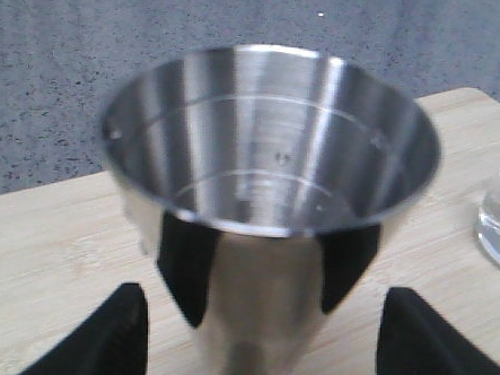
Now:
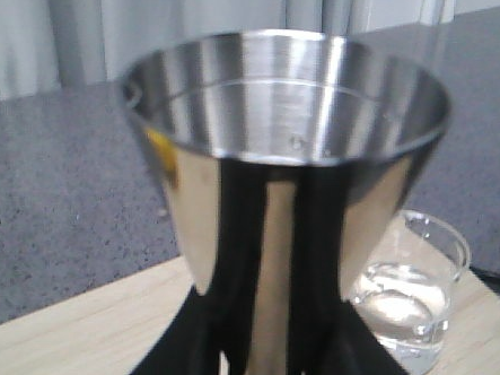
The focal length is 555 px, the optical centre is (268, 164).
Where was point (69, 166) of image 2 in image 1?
[150, 36]
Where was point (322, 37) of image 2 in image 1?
moved
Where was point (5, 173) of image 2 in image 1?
[82, 36]
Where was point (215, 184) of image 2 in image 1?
moved
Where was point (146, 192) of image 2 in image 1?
hidden
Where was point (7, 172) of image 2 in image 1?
[85, 35]
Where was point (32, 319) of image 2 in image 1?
hidden
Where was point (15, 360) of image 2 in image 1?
[100, 212]
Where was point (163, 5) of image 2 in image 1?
out of view
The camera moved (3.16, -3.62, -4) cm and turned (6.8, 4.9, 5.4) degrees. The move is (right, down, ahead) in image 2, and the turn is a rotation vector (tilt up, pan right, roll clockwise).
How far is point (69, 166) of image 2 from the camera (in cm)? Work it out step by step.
Match in image 1: (150, 36)
Lens distortion: small
With the camera's turn undone = (150, 36) rotated by (-6.8, -4.9, -5.4) degrees = (94, 116)
Shift in y = 116 - 166 = -50 px
Pixels from centre = 116 - 164 = -48 px
Depth = (focal length * move down - pixels from centre * move ahead) / shift = (555 * (-3.62) - (-48) * (-4)) / (-50) = (-2009.1 - 192) / (-50) = -2201.1 / (-50) = 44.0 cm
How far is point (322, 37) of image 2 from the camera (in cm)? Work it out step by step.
Match in image 1: it moved, so can't triangulate
Depth by eye ~ 10.3 cm
